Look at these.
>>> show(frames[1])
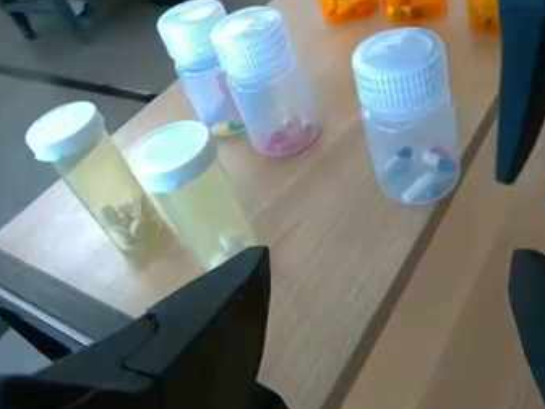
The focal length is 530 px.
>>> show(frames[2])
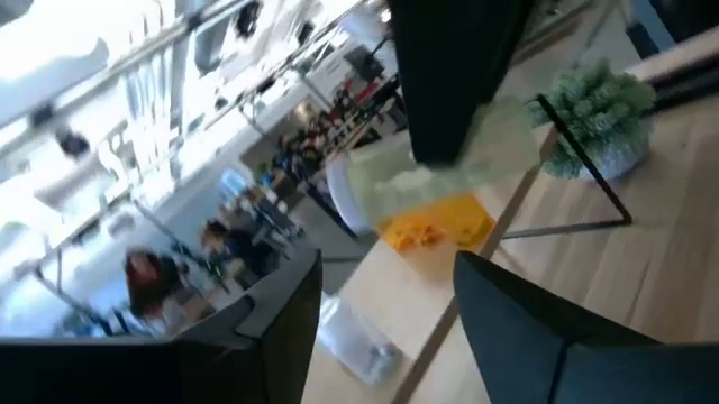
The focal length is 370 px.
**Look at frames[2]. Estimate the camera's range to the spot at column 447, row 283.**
28.7cm

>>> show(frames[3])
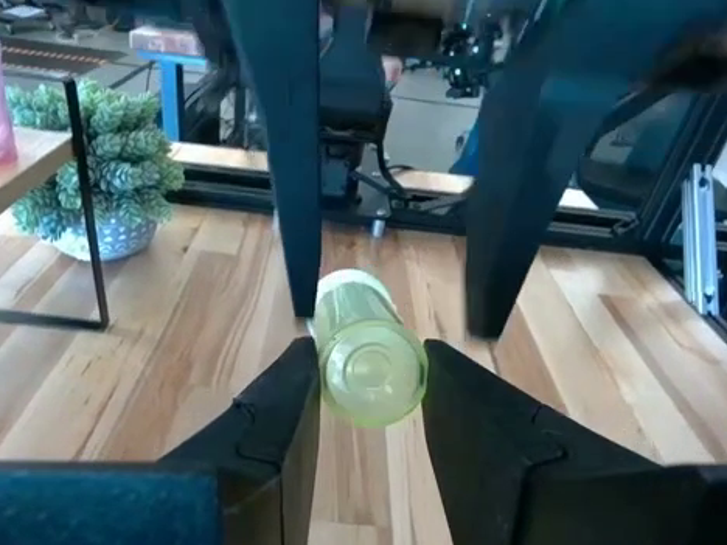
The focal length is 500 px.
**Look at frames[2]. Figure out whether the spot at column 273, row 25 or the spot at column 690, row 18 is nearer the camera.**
the spot at column 690, row 18

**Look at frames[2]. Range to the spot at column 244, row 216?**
412.8cm

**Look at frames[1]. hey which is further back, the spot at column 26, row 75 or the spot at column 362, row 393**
the spot at column 26, row 75

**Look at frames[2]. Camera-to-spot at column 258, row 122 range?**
424.7cm

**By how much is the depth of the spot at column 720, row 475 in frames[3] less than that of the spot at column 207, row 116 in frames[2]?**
407.9cm

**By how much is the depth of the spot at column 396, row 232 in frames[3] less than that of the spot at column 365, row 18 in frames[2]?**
363.7cm

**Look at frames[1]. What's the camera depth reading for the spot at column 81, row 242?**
25.5cm

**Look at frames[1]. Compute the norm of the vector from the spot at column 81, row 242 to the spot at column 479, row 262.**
24.4cm

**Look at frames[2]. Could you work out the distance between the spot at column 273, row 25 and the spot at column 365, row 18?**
105.3cm

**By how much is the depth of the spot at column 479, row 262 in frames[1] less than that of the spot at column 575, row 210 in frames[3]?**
27.7cm

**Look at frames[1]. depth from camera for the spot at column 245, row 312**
8.8cm

